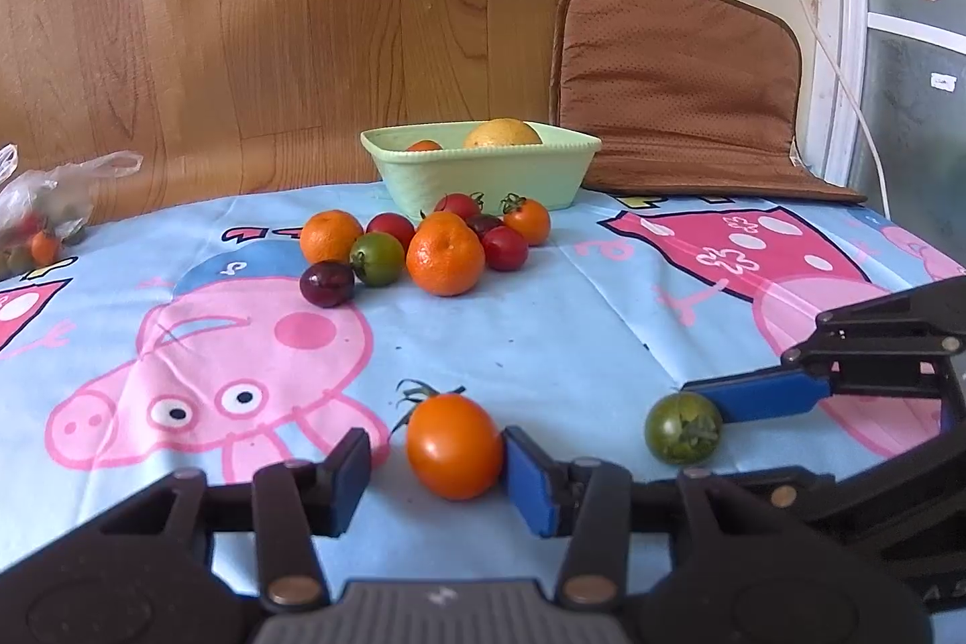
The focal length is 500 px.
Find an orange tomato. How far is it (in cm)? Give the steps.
Location: (524, 215)
Edges: (505, 198), (547, 235)
Apparent size = sqrt((547 - 505)^2 + (235 - 198)^2) = 56 px
True size ≈ 3.5 cm
Depth = focal length * true size / apparent size = 500 * 3.5 / 56 = 31.2 cm
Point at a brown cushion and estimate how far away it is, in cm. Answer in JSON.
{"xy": [684, 79], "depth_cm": 48.6}
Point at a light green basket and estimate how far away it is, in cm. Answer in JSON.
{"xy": [547, 173], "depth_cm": 34.6}
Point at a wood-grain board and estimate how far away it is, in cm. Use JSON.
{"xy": [226, 21], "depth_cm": 40.0}
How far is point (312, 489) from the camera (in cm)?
10.5
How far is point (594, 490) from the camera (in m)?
0.09
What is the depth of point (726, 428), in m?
0.17
